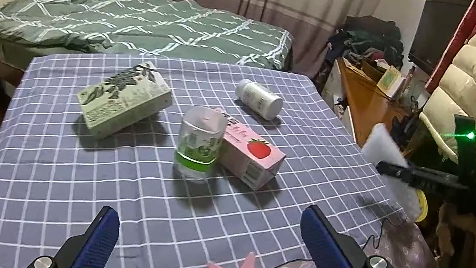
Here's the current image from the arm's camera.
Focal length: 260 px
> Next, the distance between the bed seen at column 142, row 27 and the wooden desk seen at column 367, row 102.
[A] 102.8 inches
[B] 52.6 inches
[B]
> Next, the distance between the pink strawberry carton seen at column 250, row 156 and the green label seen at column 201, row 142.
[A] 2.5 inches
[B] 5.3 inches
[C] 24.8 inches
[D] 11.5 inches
[A]
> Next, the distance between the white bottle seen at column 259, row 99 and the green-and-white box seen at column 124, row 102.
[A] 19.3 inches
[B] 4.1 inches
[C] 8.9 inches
[C]
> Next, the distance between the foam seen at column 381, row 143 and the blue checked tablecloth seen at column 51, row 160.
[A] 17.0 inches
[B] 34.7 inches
[A]
